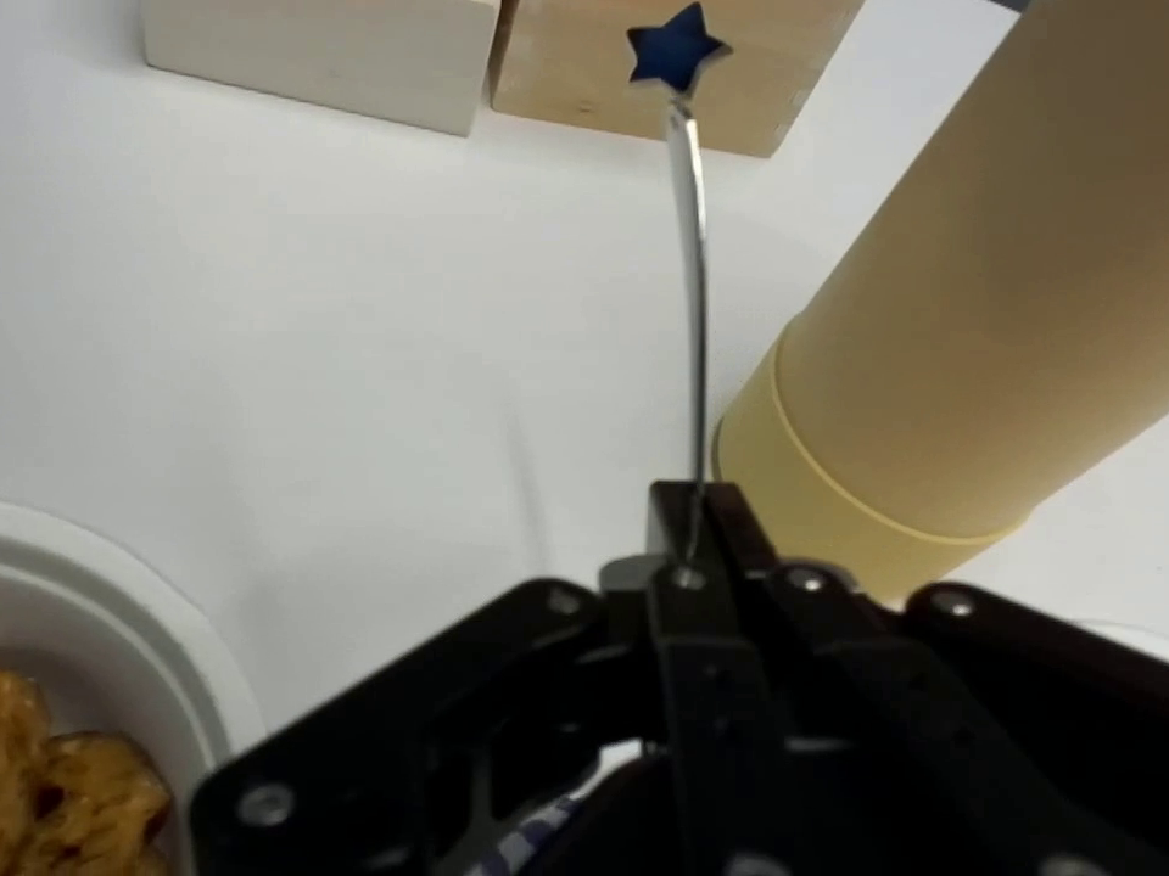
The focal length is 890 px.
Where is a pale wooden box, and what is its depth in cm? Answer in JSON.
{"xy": [382, 59], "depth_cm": 35.4}
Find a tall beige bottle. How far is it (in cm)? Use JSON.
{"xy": [1064, 278], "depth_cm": 19.3}
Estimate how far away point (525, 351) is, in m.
0.327
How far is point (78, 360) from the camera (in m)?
0.278
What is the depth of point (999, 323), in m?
0.207
